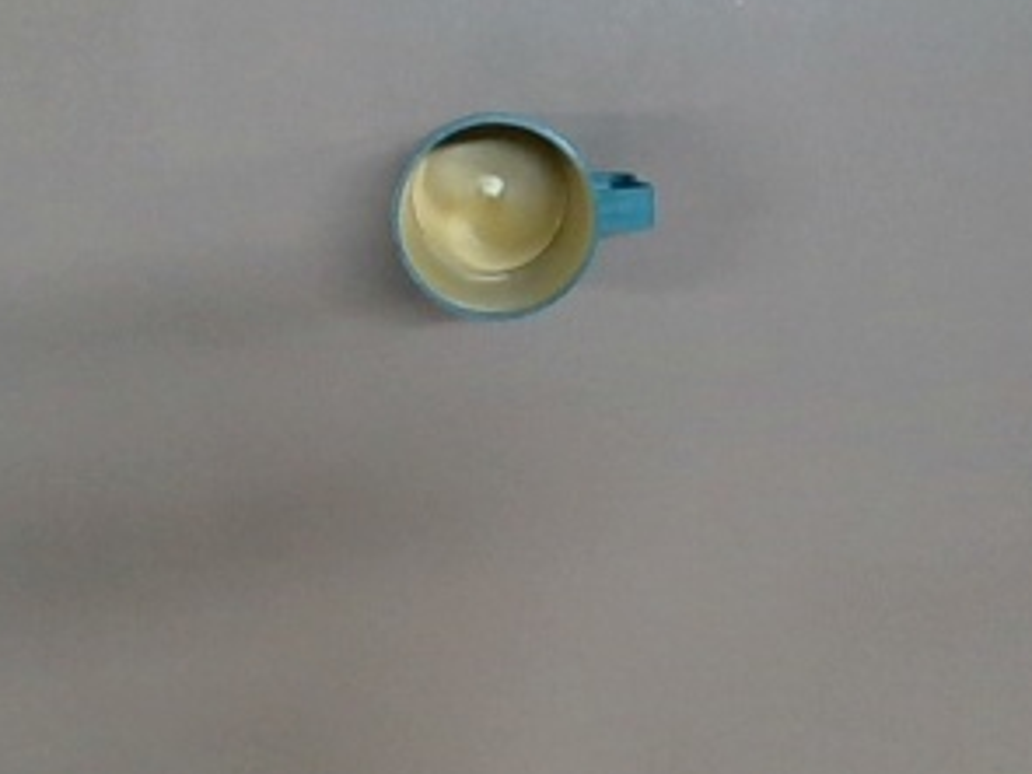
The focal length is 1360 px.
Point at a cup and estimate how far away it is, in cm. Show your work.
Pixel: (505, 218)
Endpoints: (413, 280), (575, 154)
Span in pixels = √((575 − 413)² + (280 − 154)²) = 205 px
True span ≈ 9.2 cm
Distance from the camera = focal length × true span / span in pixels = 1360 × 9.2 / 205 = 61.0 cm
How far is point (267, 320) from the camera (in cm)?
64.0
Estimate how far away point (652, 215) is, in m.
0.607
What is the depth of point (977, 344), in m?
0.642
